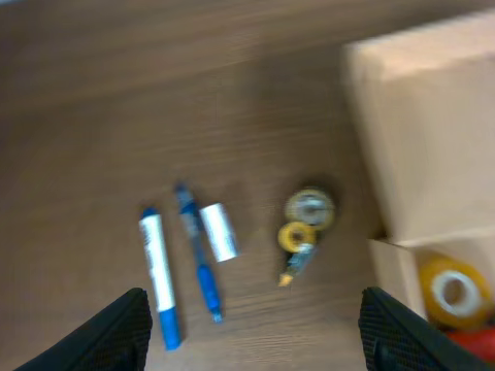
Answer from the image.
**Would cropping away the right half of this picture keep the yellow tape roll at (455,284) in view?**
No.

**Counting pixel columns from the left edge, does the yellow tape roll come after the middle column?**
Yes.

